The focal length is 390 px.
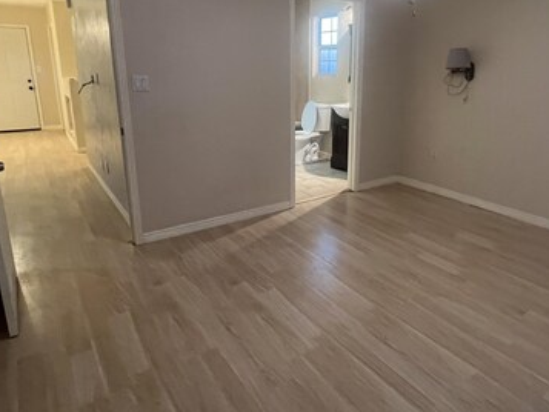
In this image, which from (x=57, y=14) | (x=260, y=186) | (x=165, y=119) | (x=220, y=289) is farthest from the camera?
(x=57, y=14)

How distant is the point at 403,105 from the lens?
4.31 m

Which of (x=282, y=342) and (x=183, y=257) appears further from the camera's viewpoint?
(x=183, y=257)

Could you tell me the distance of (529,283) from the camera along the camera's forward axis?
7.97ft

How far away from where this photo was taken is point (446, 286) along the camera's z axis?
2453 mm

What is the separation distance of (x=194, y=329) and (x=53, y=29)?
7.08 m

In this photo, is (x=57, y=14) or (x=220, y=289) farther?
(x=57, y=14)

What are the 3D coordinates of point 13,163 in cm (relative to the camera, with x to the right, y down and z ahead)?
(-341, -62, 573)

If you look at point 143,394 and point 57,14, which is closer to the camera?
point 143,394

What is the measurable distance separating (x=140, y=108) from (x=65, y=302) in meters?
1.36

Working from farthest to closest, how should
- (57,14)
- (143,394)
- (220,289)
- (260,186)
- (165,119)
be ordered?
(57,14), (260,186), (165,119), (220,289), (143,394)

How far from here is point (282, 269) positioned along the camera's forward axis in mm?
2760

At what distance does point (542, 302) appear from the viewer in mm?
2240

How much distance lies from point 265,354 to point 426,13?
12.2ft

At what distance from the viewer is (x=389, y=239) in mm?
3143

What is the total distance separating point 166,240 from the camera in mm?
3302

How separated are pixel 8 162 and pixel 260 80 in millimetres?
4239

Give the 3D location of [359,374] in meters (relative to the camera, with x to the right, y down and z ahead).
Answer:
(0.40, 0.75, 1.84)

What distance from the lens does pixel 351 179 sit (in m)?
4.34

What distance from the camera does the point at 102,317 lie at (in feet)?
7.83

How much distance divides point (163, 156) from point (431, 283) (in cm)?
217

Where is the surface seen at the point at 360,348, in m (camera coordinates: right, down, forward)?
(0.44, 0.69, 1.99)

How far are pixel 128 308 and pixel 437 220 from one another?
8.40ft
